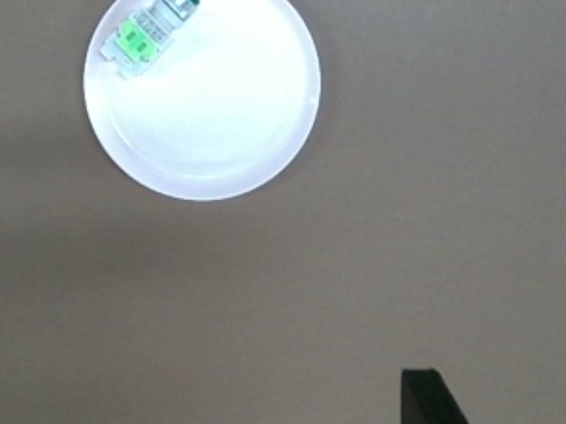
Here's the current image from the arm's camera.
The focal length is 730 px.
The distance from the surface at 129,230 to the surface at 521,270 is 325 millimeters.
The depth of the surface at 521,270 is 626 millimeters.
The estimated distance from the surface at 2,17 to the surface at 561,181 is 469 millimeters.
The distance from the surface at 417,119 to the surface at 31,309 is 354 millimeters.
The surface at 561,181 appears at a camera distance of 610 millimeters.
